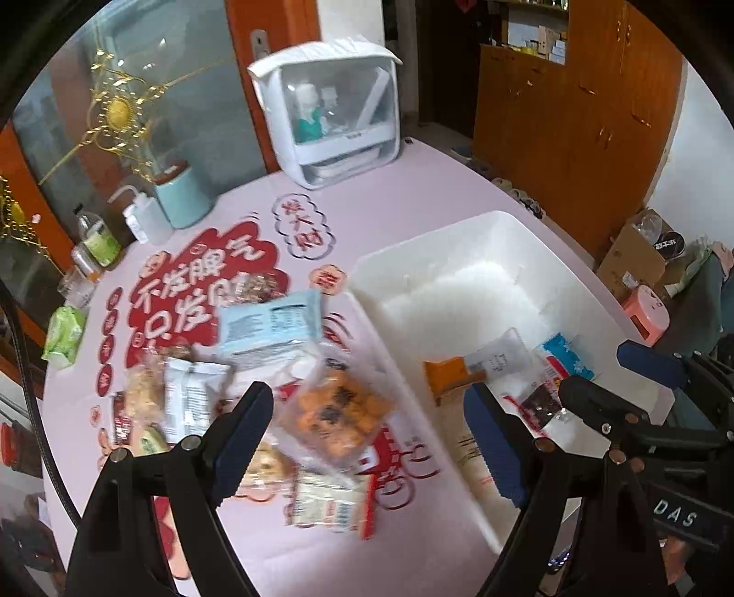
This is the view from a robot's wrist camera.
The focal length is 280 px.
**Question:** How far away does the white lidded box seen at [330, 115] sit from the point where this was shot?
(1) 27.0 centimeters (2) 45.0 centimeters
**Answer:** 2

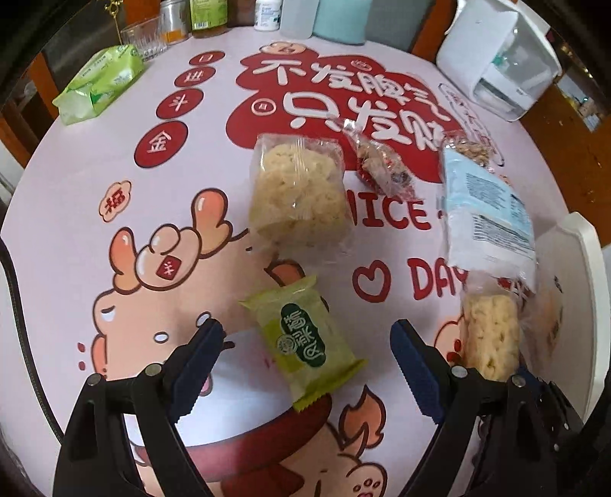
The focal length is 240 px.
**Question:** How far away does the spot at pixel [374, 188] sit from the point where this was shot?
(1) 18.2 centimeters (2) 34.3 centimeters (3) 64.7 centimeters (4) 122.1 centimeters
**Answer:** 1

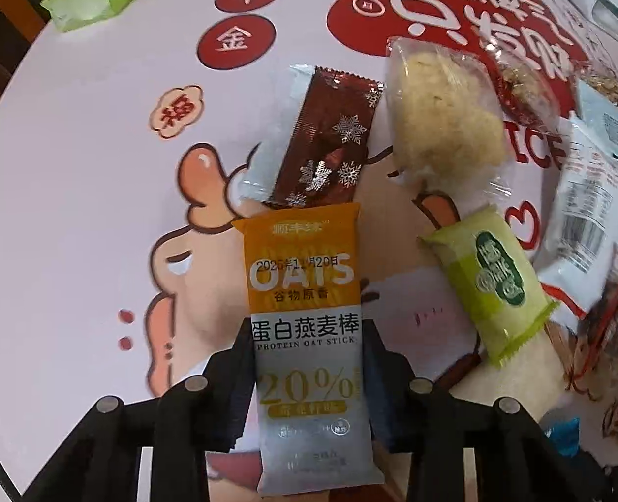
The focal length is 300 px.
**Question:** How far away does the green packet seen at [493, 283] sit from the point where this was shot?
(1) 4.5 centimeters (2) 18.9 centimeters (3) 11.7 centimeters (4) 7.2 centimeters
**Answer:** 3

